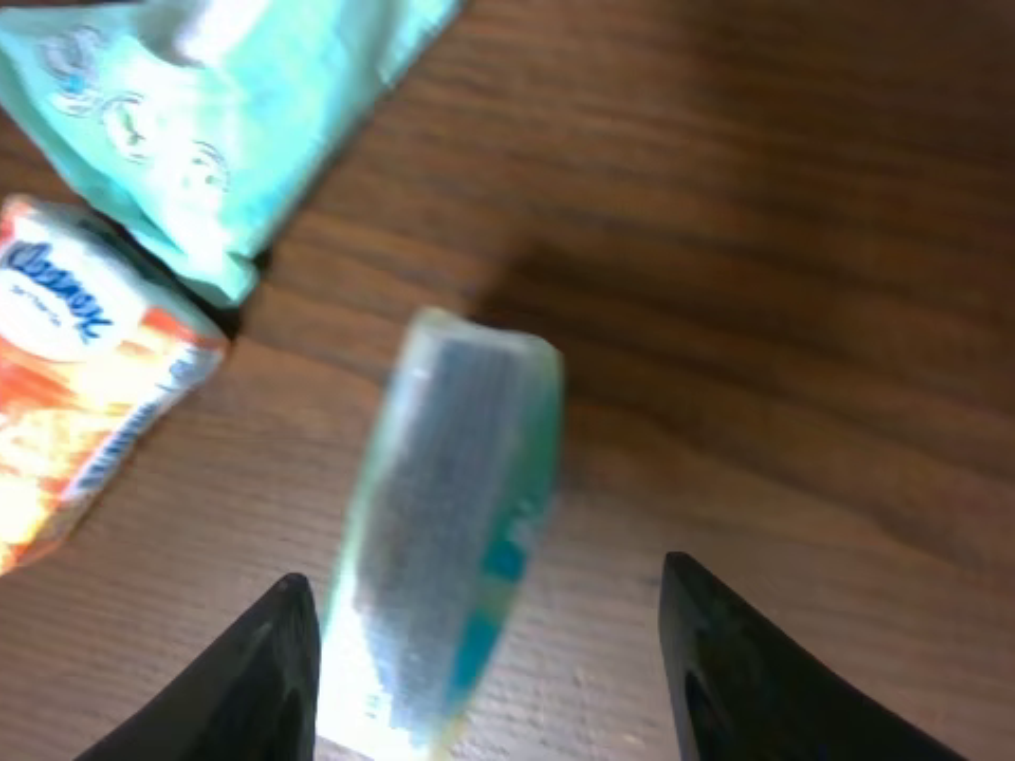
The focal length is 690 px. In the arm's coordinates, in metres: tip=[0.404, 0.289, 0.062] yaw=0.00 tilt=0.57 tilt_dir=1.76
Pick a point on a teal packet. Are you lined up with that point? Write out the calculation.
Teal packet: pixel (187, 102)
Where the gripper would land: (482, 603)
Gap right in the image: about -0.062 m
Gap up in the image: about 0.097 m
Image right, in the arm's axes = (cos(yaw), sin(yaw)) = (cos(0.00), sin(0.00)) = (1.000, 0.000)
Image up, in the arm's axes = (-sin(yaw), cos(yaw)) = (0.000, 1.000)
Move = gap right * image right + gap up * image up = -0.062 * (1.000, 0.000) + 0.097 * (0.000, 1.000) = (-0.062, 0.097) m
Goal = tip + move = (0.404, 0.289) + (-0.062, 0.097) = (0.342, 0.386) m
Length of the move = sqrt((-0.062)^2 + 0.097^2) = 0.115 m
Lined up (within 0.02 m)? 0.115 >= 0.02, so no
